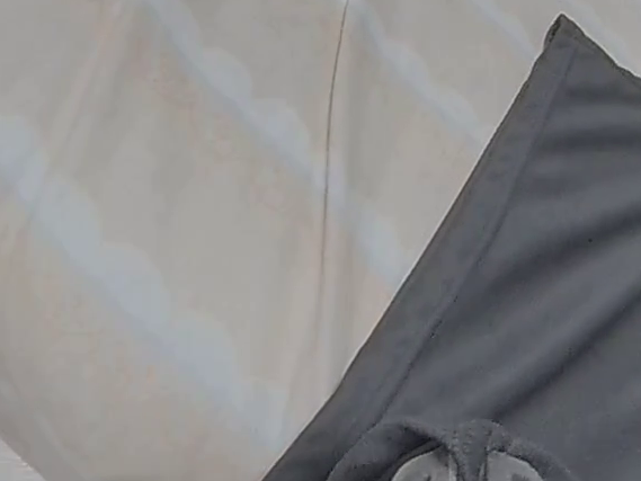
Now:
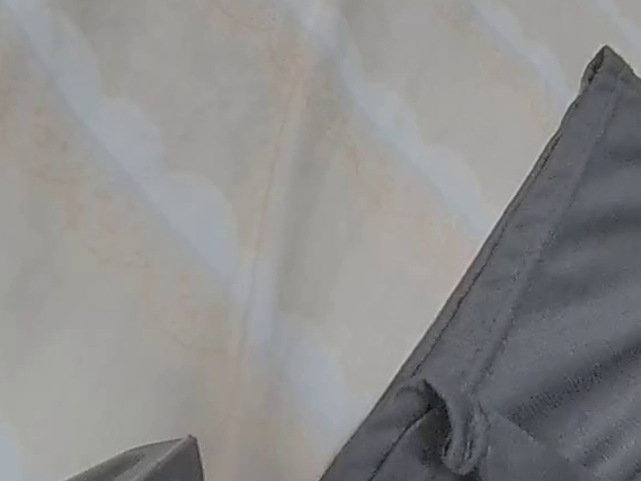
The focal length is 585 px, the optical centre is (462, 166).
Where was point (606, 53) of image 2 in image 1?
[562, 20]
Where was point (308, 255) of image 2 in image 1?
[361, 155]
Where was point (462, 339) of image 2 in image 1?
[474, 215]
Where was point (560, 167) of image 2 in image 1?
[533, 101]
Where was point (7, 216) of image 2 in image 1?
[148, 127]
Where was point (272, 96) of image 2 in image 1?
[323, 48]
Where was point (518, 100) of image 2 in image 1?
[498, 55]
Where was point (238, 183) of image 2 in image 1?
[308, 106]
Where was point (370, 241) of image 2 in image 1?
[403, 148]
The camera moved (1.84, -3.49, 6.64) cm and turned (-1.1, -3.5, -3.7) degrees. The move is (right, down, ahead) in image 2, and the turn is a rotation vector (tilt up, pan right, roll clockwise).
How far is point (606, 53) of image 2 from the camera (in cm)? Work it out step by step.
In image 1: (562, 20)
Lens distortion: small
Corrected for the turn = (562, 20) rotated by (1.1, 3.5, 3.7) degrees = (610, 14)
Parallax in y = 14 - 53 = -39 px
Pixels from centre = 14 - 166 = -152 px
Depth = (focal length × move down - pixels from centre × move ahead) / parallax = (585 × (-3.49) - (-152) × 6.64) / (-39) = (-2041.65 - (-1009.28)) / (-39) = -1032.37 / (-39) = 26.5 cm
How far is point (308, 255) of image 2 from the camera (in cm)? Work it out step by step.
In image 1: (361, 155)
Lens distortion: small
Corrected for the turn = (361, 155) rotated by (1.1, 3.5, 3.7) degrees = (399, 139)
Parallax in y = 139 - 255 = -116 px
Pixels from centre = 139 - 166 = -27 px
Depth = (focal length × move down - pixels from centre × move ahead) / parallax = (585 × (-3.49) - (-27) × 6.64) / (-116) = (-2041.65 - (-179.28)) / (-116) = -1862.37 / (-116) = 16.1 cm
